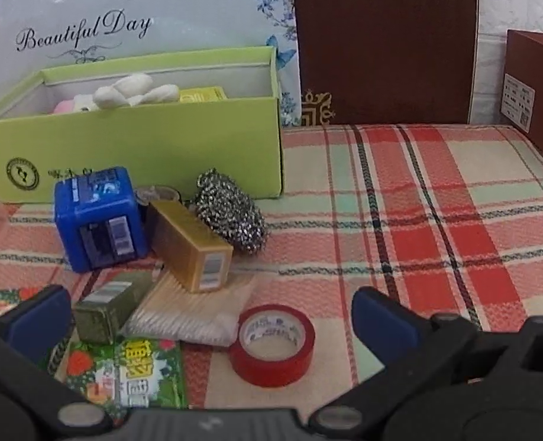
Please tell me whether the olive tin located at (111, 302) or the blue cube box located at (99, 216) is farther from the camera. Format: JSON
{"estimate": "blue cube box"}
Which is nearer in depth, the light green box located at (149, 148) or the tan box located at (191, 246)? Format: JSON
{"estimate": "tan box"}
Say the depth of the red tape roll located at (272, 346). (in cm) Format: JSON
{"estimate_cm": 24.0}
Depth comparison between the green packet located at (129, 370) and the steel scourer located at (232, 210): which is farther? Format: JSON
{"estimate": "steel scourer"}
